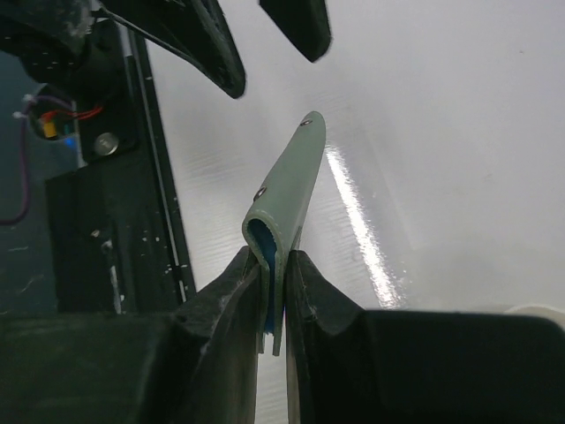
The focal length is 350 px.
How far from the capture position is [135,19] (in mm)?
153

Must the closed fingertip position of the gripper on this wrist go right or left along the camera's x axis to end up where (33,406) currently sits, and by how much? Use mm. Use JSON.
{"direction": "left", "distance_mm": 18}

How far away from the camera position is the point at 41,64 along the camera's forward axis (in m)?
0.337

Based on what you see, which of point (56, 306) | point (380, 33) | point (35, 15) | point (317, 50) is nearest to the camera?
point (317, 50)

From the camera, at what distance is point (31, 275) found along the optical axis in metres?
0.384

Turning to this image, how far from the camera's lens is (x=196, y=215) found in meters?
0.374

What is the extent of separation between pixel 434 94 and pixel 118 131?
362 millimetres

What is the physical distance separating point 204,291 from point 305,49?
132 mm

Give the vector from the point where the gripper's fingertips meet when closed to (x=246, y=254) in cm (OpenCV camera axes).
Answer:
(-0.9, -0.2, -2.5)

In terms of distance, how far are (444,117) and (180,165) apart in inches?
11.46

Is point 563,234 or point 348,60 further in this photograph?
point 348,60

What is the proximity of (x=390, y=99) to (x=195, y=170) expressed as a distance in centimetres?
22.9

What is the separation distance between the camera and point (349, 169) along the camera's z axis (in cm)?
36.2

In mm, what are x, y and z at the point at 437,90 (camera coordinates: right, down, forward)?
(169, -128, 371)

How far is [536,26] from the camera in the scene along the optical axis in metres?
0.374

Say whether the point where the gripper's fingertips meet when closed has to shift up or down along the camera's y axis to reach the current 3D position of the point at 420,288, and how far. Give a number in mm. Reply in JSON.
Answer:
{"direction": "down", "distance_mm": 55}

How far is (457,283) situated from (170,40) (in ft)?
1.002

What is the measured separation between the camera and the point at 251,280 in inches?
3.90

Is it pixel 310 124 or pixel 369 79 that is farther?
pixel 369 79

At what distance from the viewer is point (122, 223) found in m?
0.383

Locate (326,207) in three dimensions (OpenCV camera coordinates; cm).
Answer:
(4.7, -0.2, 35.6)

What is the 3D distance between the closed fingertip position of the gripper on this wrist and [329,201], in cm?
21.5

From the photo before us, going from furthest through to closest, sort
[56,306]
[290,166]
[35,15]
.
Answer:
[56,306] > [35,15] > [290,166]

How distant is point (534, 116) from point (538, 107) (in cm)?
1.1

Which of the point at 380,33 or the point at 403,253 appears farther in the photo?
the point at 380,33

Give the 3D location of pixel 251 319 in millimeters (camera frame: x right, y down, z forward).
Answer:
(-8, 29, 92)

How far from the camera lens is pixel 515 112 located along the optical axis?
1.156 feet
